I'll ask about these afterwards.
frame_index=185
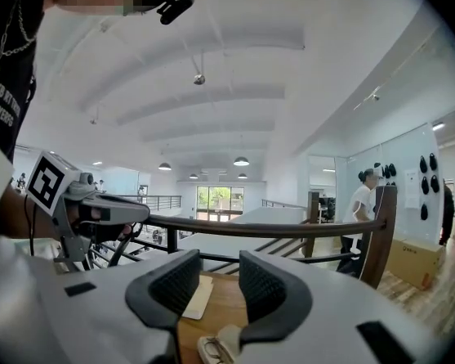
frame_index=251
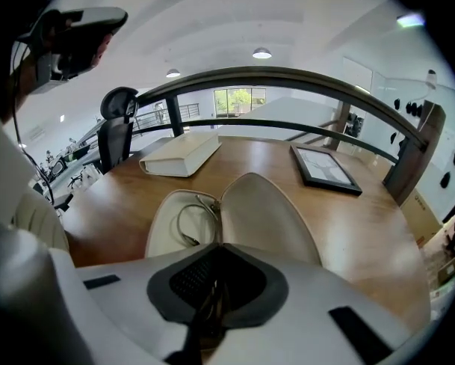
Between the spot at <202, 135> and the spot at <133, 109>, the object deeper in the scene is the spot at <133, 109>.
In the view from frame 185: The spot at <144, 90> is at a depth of 2.4 meters.
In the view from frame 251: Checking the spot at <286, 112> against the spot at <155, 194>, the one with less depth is the spot at <155, 194>.
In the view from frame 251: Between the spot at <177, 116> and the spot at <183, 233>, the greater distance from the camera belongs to the spot at <177, 116>.
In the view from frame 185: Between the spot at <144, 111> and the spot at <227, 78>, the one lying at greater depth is the spot at <144, 111>.
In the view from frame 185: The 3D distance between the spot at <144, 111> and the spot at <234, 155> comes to 3.9 meters.
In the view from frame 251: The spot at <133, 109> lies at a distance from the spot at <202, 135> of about 0.5 meters.
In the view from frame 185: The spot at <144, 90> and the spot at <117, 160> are 3.3 meters apart.
